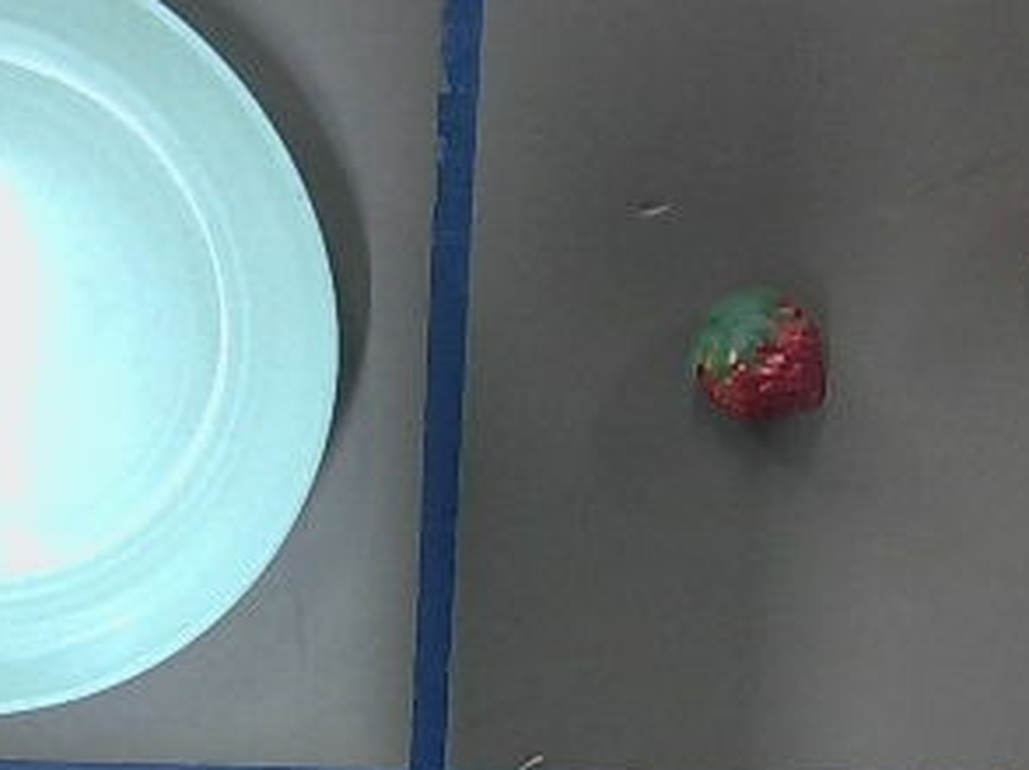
the strawberry near (761, 348)_width (centimetres) = 3.1
